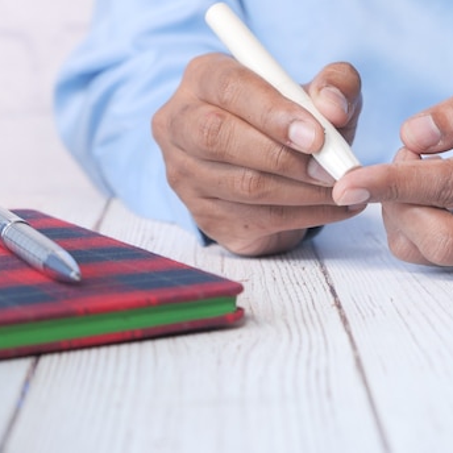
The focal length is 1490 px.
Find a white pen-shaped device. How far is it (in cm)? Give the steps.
Location: (281, 82)
Endpoints: (212, 5), (352, 167)
Size in pixels = √((352 − 212)² + (167 − 5)²) = 214 px
True size ≈ 9.3 cm
Depth = focal length × true size / size in pixels = 1490 × 9.3 / 214 = 64.8 cm
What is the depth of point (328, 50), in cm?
87.7
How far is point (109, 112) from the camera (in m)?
0.88
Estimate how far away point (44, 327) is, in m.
0.53
